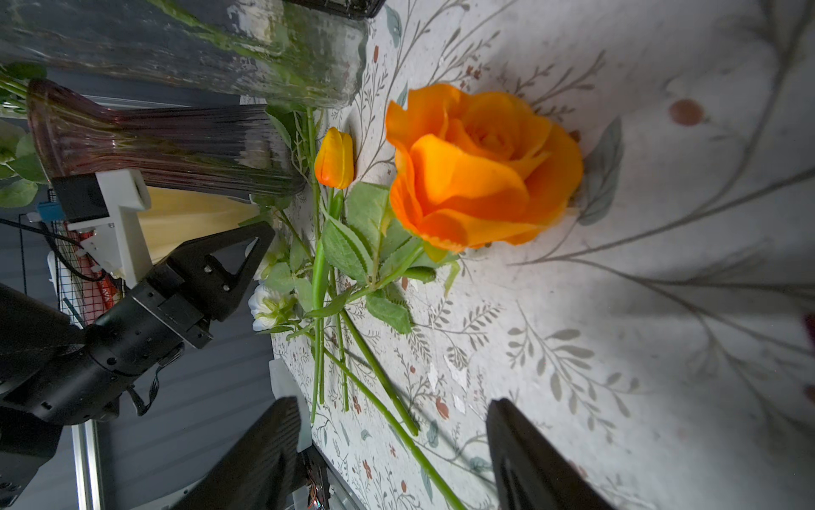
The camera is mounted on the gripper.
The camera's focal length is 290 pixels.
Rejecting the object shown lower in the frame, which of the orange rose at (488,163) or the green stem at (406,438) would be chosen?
The orange rose
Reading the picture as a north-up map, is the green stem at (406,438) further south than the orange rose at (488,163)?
Yes
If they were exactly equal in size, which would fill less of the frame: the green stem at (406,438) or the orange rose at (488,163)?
The green stem
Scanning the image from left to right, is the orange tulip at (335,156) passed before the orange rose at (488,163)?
Yes
